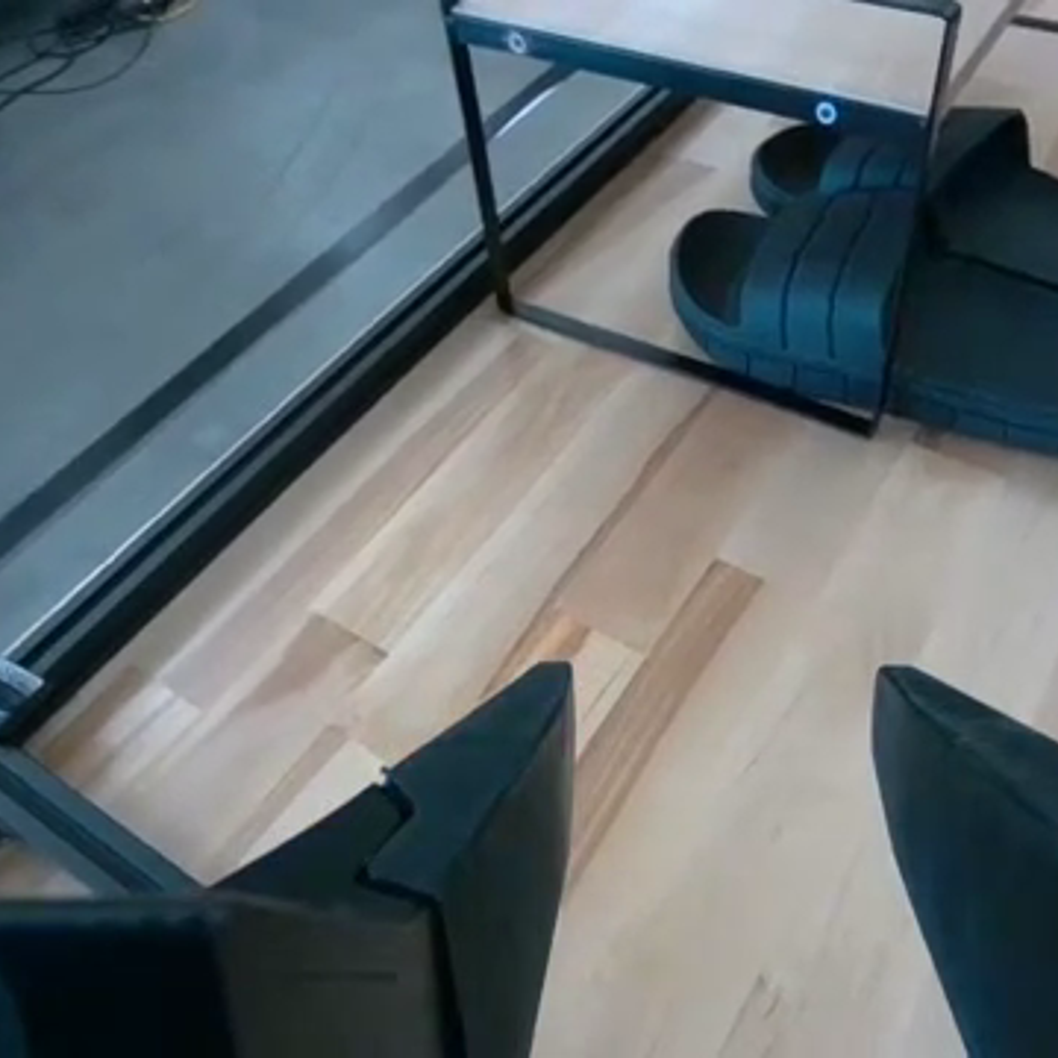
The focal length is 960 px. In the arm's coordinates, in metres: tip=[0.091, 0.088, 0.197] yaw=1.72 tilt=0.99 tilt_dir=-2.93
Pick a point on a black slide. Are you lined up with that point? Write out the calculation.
Black slide: at (1033, 368)
Spot straight below the gripper: (742, 1034)
Error right in the picture ≈ 0.135 m
Error up in the picture ≈ 0.241 m
Picture right, in the arm's axes = (cos(yaw), sin(yaw)) = (cos(1.72), sin(1.72)) = (-0.149, 0.989)
Picture up, in the arm's axes = (-sin(yaw), cos(yaw)) = (-0.989, -0.149)
Move = error right × picture right + error up × picture up = 0.135 × (-0.149, 0.989) + 0.241 × (-0.989, -0.149) = (-0.258, 0.098) m
Goal = tip + move = (0.091, 0.088) + (-0.258, 0.098) = (-0.167, 0.186) m
Distance to move = √((-0.258)² + 0.098²) = 0.276 m
Lined up (within 0.02 m)? 0.276 ≥ 0.02, so no
